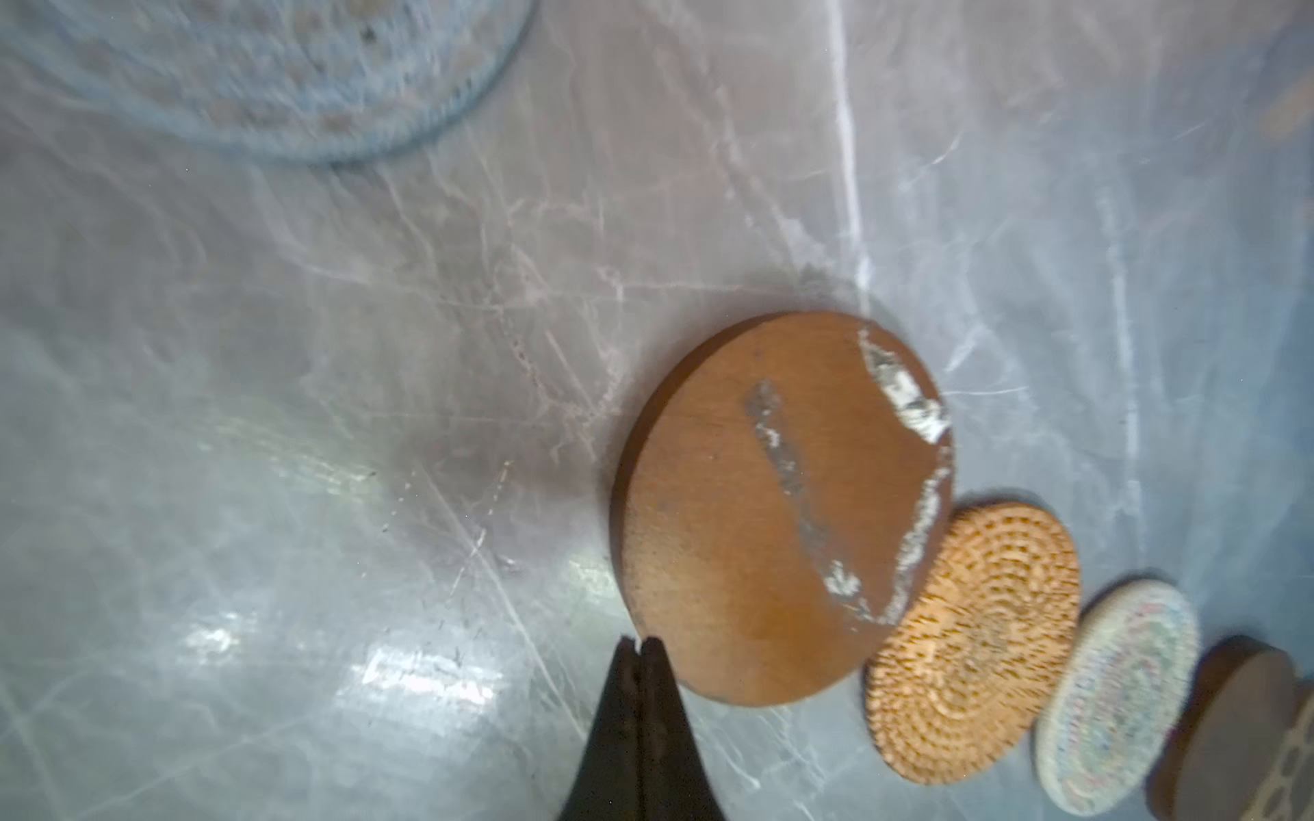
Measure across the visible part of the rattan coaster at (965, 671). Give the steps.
True size ~ 10.7 cm
Edge pixels: (903, 775), (1053, 517)
Size in the image = sqrt((1053 - 903)**2 + (775 - 517)**2) = 298 px
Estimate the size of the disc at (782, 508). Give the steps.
True size ~ 10.8 cm
Edge pixels: (782, 315), (782, 702)
Size in the image = 702 - 315 = 387 px
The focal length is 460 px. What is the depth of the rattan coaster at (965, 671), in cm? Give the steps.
Depth = focal length * true size / size in the image = 460 * 10.7 / 298 = 16.5 cm
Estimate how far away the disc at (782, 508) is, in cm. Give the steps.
Depth = focal length * true size / size in the image = 460 * 10.8 / 387 = 12.8 cm
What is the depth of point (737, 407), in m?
0.117
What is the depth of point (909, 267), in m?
0.141
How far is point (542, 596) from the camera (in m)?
0.120
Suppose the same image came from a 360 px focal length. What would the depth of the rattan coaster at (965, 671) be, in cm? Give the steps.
Depth = focal length * true size / size in the image = 360 * 10.7 / 298 = 12.9 cm
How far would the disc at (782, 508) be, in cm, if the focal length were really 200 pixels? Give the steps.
Depth = focal length * true size / size in the image = 200 * 10.8 / 387 = 5.6 cm
